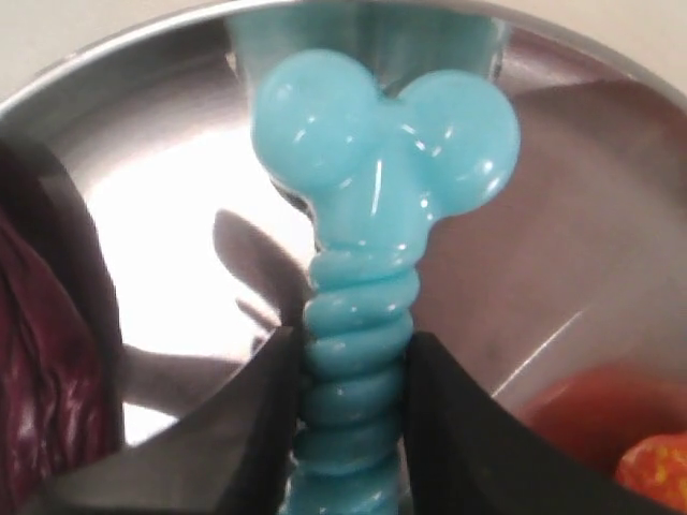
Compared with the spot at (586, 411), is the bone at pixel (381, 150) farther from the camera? nope
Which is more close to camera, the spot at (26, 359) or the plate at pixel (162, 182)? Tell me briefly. It looks like the spot at (26, 359) is nearer.
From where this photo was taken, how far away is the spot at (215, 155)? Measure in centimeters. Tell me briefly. Maybe 12.0 centimetres.
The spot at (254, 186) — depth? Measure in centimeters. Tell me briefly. 12.2 centimetres from the camera.
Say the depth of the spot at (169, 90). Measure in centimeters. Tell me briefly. I'd estimate 11.4 centimetres.
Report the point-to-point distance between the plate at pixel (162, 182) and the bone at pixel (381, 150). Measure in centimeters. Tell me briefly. Roughly 5.1 centimetres.
